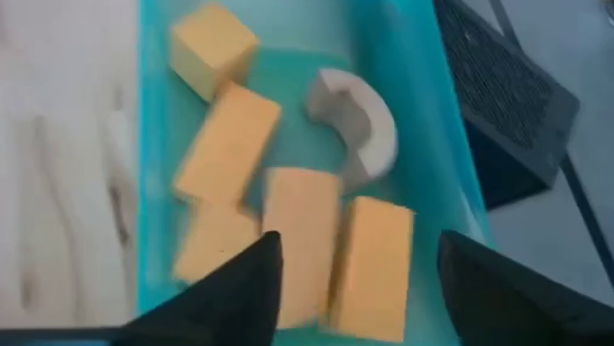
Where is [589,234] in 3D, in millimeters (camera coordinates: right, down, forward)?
(1086, 234, 1414)

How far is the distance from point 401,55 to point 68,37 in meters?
0.17

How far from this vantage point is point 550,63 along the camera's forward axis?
5.578 feet

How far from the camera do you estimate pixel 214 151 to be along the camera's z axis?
17.1cm

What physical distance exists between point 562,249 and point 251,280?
5.248ft

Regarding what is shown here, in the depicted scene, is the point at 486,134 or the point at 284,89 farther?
the point at 486,134

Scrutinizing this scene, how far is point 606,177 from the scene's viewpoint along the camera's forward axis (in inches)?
61.29

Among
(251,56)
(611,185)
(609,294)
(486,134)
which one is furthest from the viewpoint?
(611,185)

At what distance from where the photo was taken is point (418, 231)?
19.4 centimetres

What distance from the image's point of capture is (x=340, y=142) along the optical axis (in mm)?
214

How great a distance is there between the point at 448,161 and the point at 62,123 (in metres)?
0.18

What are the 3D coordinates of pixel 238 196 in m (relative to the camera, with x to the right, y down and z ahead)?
(-0.030, 0.010, 0.168)

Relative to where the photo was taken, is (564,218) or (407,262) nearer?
(407,262)

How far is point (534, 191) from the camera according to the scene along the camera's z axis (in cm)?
66.0

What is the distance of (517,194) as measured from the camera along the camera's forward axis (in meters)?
0.69

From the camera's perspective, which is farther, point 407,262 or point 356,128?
point 356,128

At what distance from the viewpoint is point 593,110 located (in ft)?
5.53

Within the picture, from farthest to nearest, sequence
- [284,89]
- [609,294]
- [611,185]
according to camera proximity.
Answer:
1. [611,185]
2. [609,294]
3. [284,89]

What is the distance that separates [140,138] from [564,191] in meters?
1.67

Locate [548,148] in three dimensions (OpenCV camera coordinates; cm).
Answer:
(43.2, -4.3, 66.7)

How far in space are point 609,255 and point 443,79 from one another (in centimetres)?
169.0

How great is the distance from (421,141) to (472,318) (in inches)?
4.84

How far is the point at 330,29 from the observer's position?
242mm
